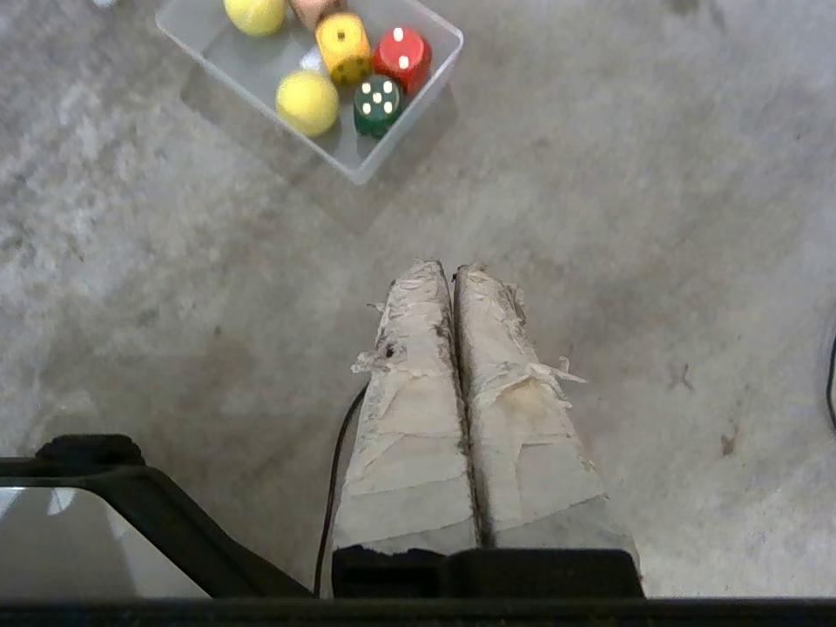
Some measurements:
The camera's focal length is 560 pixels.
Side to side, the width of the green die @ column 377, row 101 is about 0.048 m.
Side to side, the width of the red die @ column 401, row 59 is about 0.059 m.
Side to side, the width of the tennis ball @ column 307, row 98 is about 0.061 m.
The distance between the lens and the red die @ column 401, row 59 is 0.560 m.
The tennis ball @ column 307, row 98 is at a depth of 0.550 m.
